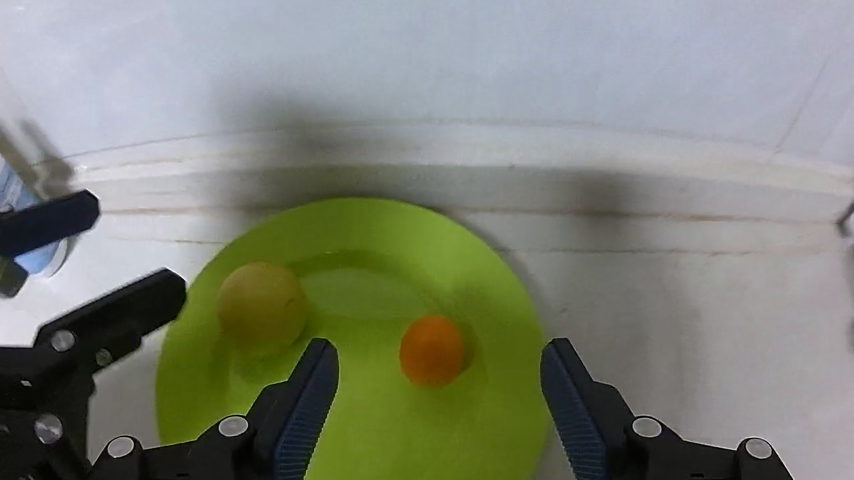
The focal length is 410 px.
range to the lime-green plate (mm) ... 178
the smaller orange width across (mm) ... 31
